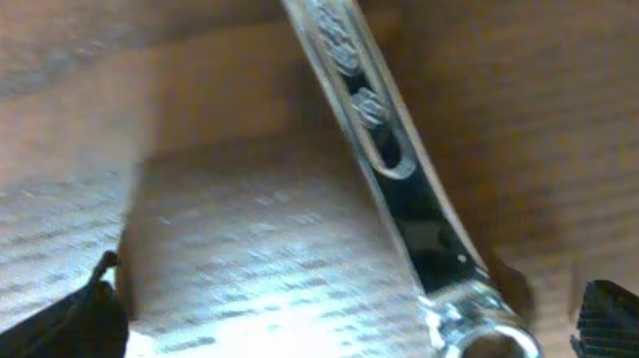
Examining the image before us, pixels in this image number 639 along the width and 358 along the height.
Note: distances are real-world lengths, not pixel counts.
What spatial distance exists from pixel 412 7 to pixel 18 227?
82 mm

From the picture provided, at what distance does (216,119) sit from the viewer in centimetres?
9.3

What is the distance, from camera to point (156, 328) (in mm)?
105

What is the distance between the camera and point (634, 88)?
0.088 metres

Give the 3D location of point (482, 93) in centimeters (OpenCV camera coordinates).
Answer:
(2.9, -1.5, 9.0)

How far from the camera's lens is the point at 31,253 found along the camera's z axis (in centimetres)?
10.2

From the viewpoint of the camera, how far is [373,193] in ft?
0.288

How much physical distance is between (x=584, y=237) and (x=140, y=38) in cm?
8.8

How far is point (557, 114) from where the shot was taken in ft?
0.296

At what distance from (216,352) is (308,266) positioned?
0.084 feet

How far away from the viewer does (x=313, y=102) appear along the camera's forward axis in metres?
0.092

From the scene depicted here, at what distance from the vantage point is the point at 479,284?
0.087 metres

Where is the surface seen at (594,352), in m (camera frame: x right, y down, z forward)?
(0.047, 0.030, 0.090)

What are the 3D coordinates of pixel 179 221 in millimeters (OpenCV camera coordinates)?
(-26, 8, 99)

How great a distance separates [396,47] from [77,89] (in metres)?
0.056

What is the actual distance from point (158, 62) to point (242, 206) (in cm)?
2.9

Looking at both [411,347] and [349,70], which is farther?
[411,347]

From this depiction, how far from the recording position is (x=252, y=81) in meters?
0.091

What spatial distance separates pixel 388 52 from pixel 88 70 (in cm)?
5.2
